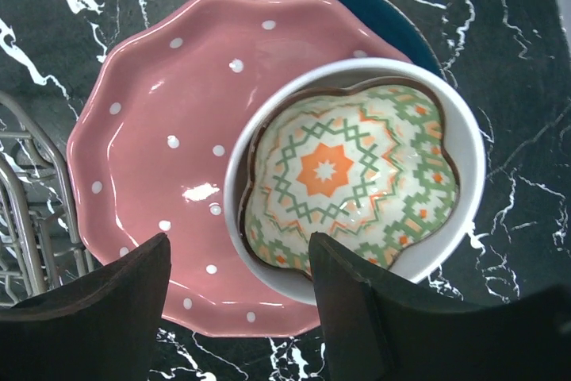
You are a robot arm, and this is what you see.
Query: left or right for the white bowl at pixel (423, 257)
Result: Right.
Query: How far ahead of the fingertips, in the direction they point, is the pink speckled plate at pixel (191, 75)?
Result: 2.9 in.
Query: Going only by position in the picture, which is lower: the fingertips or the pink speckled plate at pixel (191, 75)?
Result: The fingertips.
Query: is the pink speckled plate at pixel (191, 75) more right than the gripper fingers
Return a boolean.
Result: False
